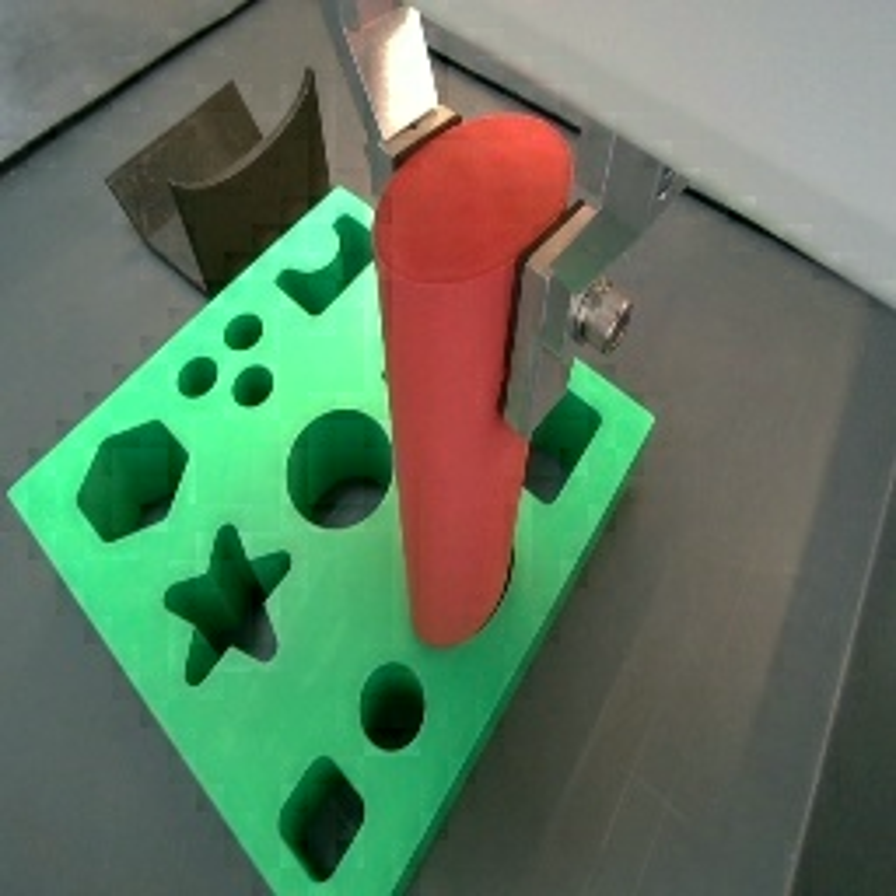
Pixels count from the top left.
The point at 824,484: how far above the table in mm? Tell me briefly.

Measured up from the table, the point at 824,484 is at 0 mm.

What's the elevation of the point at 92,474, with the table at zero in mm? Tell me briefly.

Relative to the table, the height of the point at 92,474 is 45 mm.

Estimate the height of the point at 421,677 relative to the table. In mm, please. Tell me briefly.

Relative to the table, the height of the point at 421,677 is 49 mm.

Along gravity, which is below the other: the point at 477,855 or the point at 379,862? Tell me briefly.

Of the point at 477,855 and the point at 379,862, the point at 477,855 is lower.

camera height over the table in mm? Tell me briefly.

The lens's height over the table is 274 mm.

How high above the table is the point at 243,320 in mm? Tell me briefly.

Measured up from the table, the point at 243,320 is at 46 mm.

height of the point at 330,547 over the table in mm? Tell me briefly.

The point at 330,547 is 49 mm above the table.

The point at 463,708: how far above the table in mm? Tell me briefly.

The point at 463,708 is 49 mm above the table.

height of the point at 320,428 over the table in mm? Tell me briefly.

Measured up from the table, the point at 320,428 is at 42 mm.

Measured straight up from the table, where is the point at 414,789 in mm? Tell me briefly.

The point at 414,789 is 49 mm above the table.

